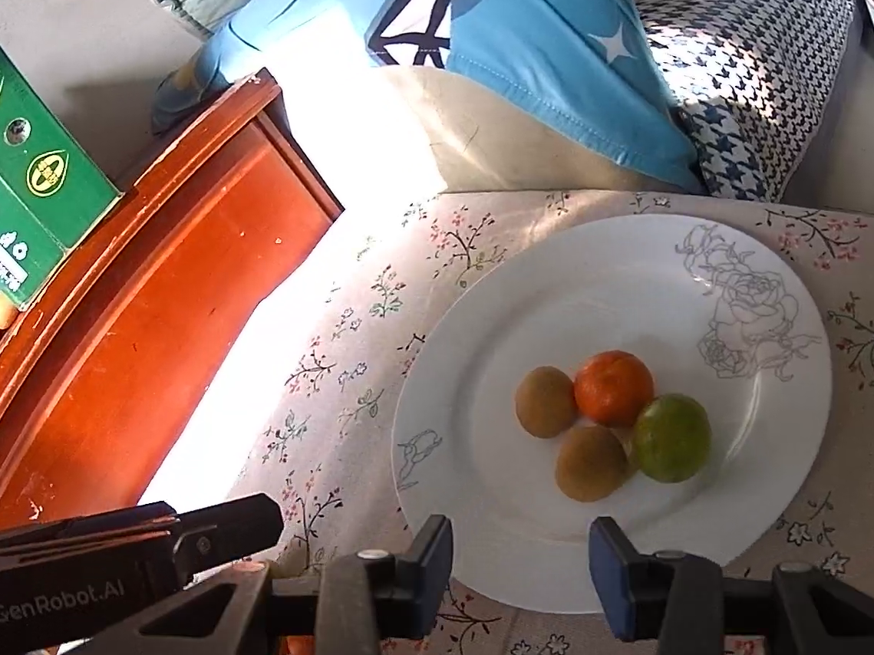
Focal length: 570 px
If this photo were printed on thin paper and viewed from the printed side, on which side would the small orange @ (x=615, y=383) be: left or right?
Right
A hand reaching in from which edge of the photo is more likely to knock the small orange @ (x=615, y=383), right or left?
Right
